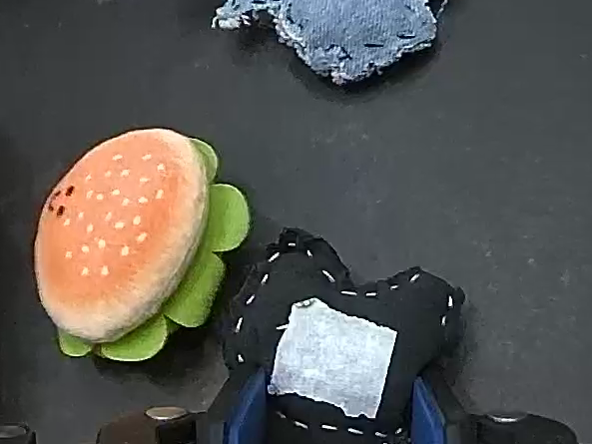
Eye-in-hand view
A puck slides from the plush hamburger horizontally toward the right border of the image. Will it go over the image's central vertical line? yes
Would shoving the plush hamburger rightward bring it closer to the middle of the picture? yes
